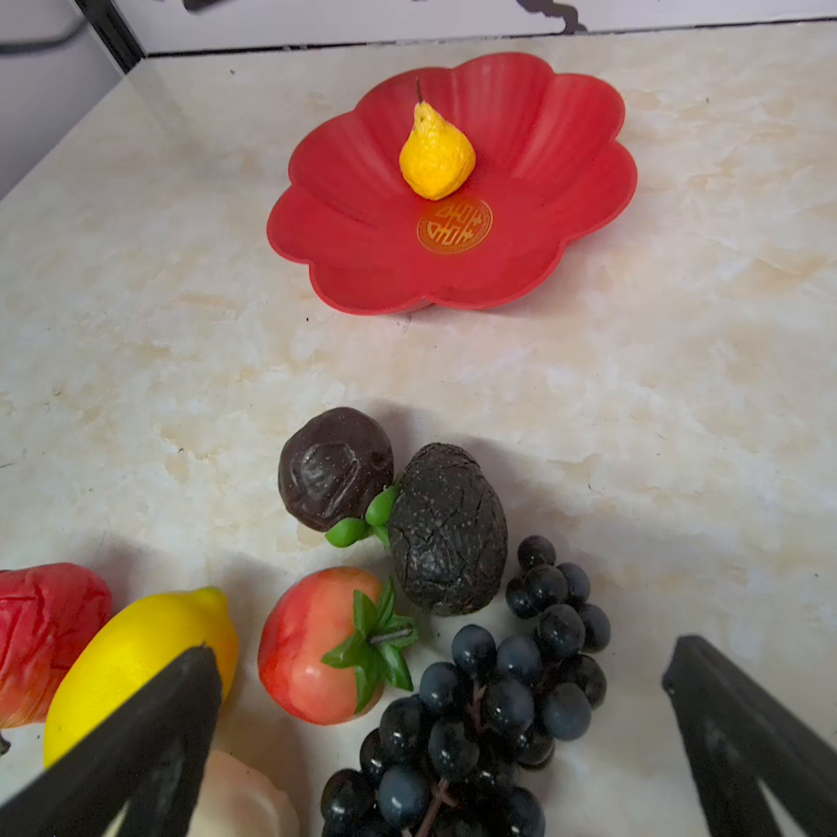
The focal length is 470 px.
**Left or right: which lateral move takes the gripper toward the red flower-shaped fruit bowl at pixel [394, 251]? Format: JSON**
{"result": "left"}

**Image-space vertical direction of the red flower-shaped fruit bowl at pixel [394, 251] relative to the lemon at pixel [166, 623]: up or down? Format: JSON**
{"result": "up"}

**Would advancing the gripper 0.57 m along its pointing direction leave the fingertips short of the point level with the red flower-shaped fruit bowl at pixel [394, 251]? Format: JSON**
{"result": false}

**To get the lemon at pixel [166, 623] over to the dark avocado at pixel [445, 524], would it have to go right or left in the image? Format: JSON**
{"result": "right"}

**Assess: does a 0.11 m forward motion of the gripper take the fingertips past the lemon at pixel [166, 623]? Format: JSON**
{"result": true}

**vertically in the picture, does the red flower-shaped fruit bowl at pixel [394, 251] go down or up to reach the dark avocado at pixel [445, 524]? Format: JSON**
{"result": "down"}

